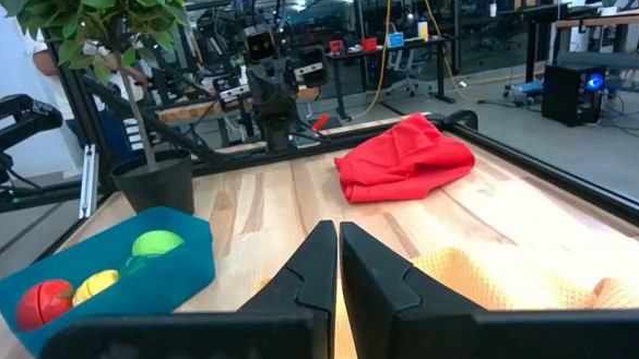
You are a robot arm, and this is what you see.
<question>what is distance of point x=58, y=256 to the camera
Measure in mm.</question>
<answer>388 mm</answer>
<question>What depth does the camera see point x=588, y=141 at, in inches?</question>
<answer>104.4 in</answer>
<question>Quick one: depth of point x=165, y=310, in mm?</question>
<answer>356 mm</answer>
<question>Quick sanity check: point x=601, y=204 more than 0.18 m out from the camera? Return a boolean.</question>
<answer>true</answer>
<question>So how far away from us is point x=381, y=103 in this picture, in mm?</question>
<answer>4603 mm</answer>
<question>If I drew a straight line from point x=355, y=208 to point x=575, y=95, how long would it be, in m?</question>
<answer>3.265 m</answer>
